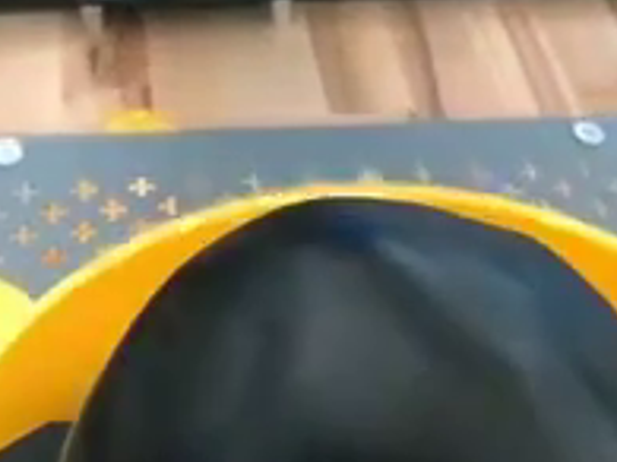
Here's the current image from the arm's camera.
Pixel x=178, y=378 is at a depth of 8.2 centimeters.
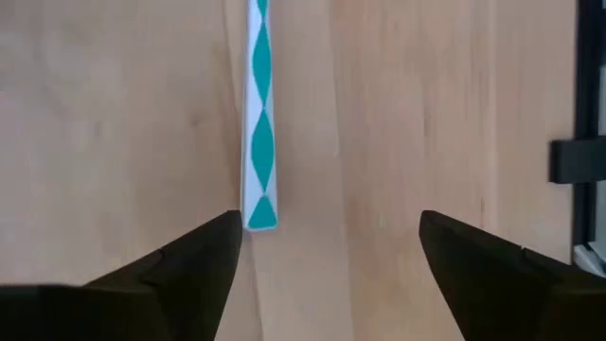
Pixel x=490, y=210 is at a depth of 17.4 centimeters.
